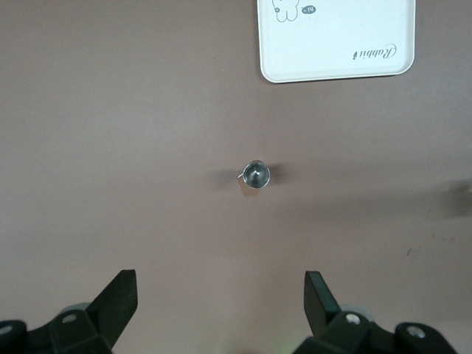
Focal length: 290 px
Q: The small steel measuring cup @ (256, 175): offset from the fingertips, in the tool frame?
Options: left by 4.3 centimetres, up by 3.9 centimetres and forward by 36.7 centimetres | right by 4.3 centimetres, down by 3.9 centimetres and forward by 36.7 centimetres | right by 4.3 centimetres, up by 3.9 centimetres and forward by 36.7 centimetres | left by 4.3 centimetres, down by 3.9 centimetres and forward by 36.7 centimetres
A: right by 4.3 centimetres, up by 3.9 centimetres and forward by 36.7 centimetres
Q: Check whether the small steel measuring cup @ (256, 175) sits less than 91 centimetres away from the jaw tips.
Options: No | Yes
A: Yes
